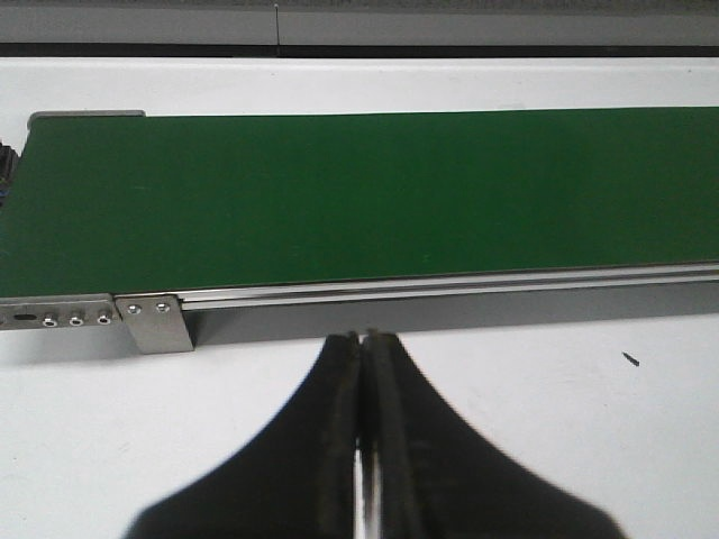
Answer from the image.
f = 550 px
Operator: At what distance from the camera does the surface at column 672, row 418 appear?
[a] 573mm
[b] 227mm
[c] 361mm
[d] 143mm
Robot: c
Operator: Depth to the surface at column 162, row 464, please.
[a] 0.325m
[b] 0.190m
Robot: a
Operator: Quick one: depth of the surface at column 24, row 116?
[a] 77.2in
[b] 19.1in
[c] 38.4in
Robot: b
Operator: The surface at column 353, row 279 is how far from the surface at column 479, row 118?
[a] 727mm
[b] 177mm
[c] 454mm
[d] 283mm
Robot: b
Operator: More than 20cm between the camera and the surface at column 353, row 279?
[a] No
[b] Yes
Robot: b
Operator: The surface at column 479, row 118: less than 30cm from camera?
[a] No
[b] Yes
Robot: a
